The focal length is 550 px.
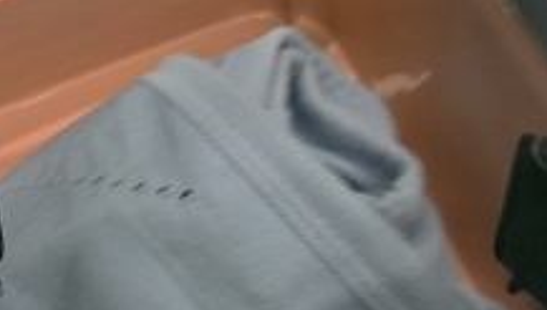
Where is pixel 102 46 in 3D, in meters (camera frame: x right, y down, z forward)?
(-0.064, -0.040, 0.199)

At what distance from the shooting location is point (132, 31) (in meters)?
0.201

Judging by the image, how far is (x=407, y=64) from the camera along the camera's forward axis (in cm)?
19.0

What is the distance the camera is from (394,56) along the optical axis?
0.639 ft

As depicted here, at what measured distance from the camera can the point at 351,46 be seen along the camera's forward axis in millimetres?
212

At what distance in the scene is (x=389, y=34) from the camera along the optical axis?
19.3 cm

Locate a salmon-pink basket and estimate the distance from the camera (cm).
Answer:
[92, 13], 18.6 cm

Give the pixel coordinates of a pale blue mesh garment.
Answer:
(230, 291)

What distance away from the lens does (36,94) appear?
199 millimetres

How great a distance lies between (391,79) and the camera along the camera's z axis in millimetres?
200

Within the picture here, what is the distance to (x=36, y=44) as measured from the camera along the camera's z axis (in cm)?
18.3
